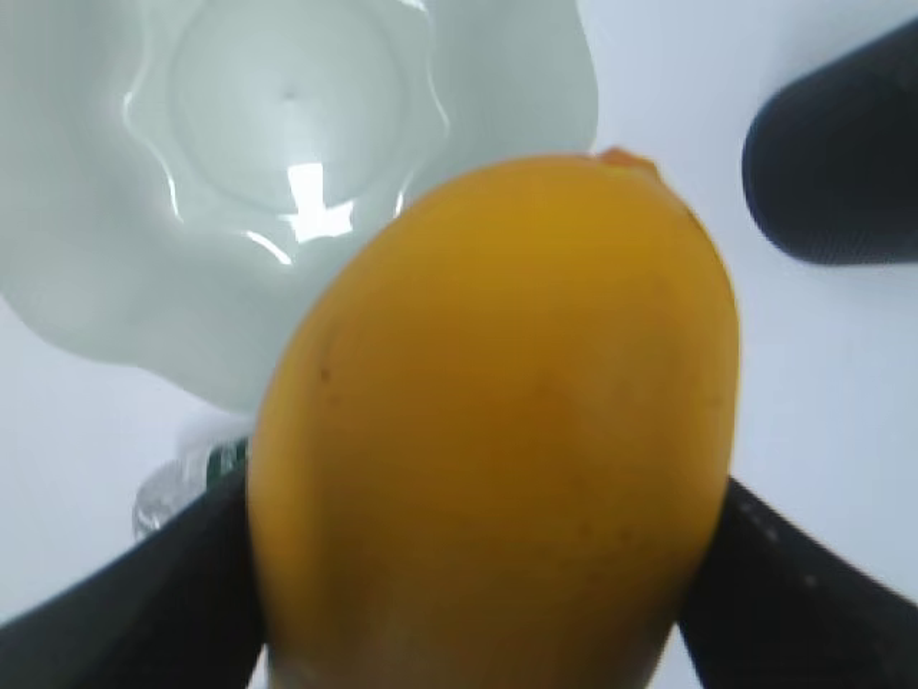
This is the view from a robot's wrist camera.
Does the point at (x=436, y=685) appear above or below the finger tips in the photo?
In the photo, the point at (x=436, y=685) is below the finger tips.
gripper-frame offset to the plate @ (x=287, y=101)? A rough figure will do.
For the jaws to reach the plate @ (x=287, y=101), they need to travel 7 cm left, 6 cm up and 18 cm forward.
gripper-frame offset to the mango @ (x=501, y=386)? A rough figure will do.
For the jaws to reach the mango @ (x=501, y=386), they need to travel 0 cm right, 4 cm up and 3 cm back.
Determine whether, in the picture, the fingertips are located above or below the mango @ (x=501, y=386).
The fingertips appear below the mango @ (x=501, y=386) in the picture.
